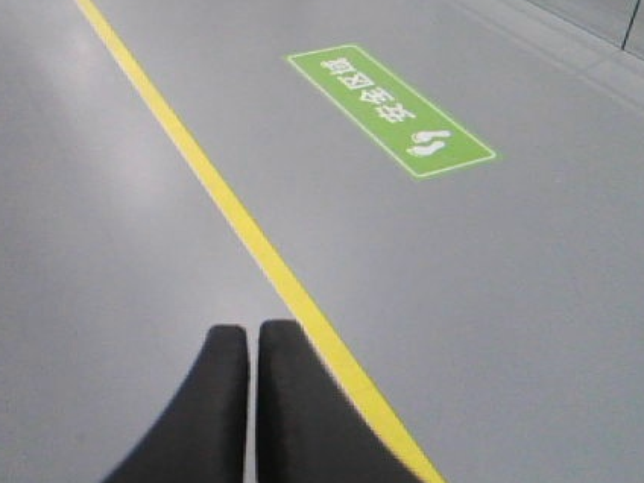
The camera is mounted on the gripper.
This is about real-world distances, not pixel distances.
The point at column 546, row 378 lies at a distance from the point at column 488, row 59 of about 1.3 m.
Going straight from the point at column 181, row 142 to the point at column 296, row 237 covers 0.5 m.
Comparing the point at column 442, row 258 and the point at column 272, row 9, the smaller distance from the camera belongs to the point at column 442, row 258.
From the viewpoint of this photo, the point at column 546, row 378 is 1.4 m away.
